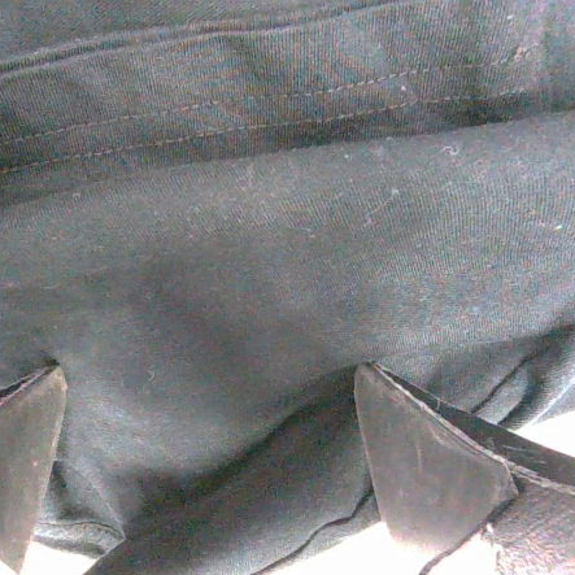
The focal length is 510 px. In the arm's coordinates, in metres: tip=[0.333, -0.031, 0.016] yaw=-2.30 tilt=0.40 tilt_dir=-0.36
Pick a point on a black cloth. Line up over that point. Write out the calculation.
Black cloth: at (204, 214)
Going straight down, the gripper lands at: (207, 376)
Offset right in the image ≈ 0.002 m
Offset up in the image ≈ 0.052 m
Image right, in the arm's axes = (cos(yaw), sin(yaw)) = (cos(-2.30), sin(-2.30)) = (-0.666, -0.746)
Image up, in the arm's axes = (-sin(yaw), cos(yaw)) = (0.746, -0.666)
Move = offset right * image right + offset up * image up = 0.002 * (-0.666, -0.746) + 0.052 * (0.746, -0.666) = (0.037, -0.036) m
New position = tip + move = (0.333, -0.031) + (0.037, -0.036) = (0.370, -0.067) m
Length of the move = sqrt(0.037^2 + (-0.036)^2) = 0.052 m
Lined up before the move (within 0.02 m)? 0.052 >= 0.02, so no
